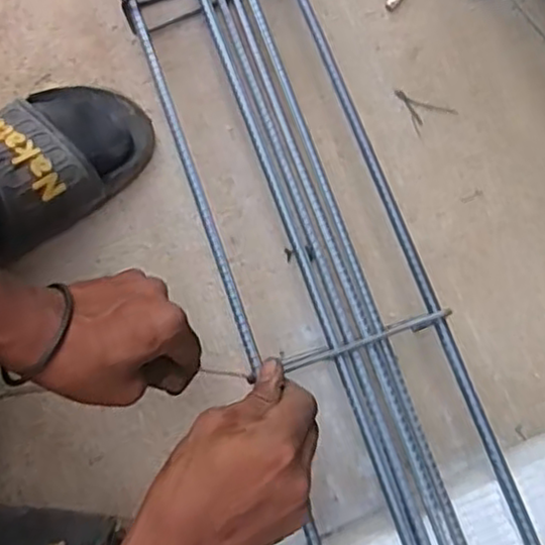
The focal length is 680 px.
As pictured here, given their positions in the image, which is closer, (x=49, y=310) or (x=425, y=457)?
(x=49, y=310)

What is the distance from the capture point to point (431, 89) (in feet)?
1.91

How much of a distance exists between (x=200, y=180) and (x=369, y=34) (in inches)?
8.00

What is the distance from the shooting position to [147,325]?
0.41 m

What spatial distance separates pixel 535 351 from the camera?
555 millimetres

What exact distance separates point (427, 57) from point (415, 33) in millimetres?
25

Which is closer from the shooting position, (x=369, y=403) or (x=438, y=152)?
(x=369, y=403)

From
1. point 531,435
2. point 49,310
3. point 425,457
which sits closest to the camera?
point 49,310

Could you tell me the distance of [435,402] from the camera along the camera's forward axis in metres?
0.55

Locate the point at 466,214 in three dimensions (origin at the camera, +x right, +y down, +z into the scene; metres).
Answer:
(0.165, -0.050, 0.569)

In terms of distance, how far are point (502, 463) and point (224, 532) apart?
197 mm

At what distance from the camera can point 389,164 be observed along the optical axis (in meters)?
0.58

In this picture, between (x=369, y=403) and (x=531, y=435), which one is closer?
(x=369, y=403)

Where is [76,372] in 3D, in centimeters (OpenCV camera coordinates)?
(-10.4, 5.1, 38.8)

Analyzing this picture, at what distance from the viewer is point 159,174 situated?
579mm

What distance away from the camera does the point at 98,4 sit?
1.994ft

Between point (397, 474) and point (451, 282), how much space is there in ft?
0.54

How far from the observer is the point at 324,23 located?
1.949 ft

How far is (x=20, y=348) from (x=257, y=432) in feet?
0.44

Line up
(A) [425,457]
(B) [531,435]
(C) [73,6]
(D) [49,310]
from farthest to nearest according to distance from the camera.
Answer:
(C) [73,6] → (B) [531,435] → (A) [425,457] → (D) [49,310]

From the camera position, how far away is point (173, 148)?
58.0cm

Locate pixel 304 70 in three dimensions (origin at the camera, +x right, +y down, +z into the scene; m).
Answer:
(0.028, -0.181, 0.589)

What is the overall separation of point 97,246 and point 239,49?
205 mm
